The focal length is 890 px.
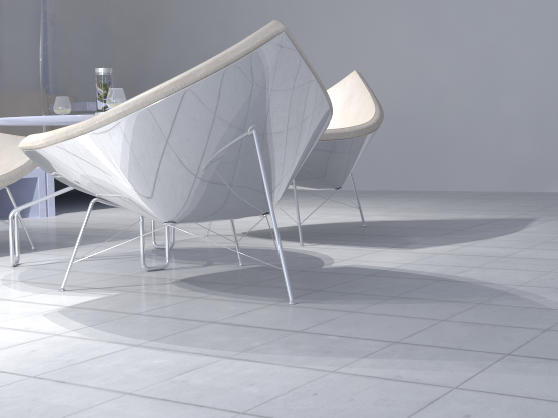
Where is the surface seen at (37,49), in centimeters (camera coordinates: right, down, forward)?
(-145, -97, 543)

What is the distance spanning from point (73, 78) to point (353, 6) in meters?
2.78

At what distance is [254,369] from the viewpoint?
173 centimetres

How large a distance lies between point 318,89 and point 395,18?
4.54m

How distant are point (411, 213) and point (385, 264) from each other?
6.36 ft

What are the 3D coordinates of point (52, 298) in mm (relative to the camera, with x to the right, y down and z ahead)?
(-643, 254, 2615)

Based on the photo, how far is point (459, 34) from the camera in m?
6.56

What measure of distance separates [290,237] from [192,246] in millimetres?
456

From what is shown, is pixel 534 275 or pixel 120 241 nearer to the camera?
pixel 534 275

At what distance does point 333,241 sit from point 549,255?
3.19ft

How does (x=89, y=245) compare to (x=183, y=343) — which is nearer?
(x=183, y=343)

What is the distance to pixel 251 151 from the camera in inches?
98.6

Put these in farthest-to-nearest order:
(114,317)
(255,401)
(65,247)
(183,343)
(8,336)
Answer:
(65,247), (114,317), (8,336), (183,343), (255,401)

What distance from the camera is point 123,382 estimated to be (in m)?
1.68

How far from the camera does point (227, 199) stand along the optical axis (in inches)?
101

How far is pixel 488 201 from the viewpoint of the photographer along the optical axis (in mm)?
5597

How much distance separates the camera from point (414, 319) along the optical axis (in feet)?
6.97

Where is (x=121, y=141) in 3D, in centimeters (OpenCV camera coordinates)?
(-41, -18, 236)

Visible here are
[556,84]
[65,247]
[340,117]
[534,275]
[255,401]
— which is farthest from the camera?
[556,84]

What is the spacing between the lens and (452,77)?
663 centimetres

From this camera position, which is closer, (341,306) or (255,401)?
(255,401)

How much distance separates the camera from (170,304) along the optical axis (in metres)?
2.45

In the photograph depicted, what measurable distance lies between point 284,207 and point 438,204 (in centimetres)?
97
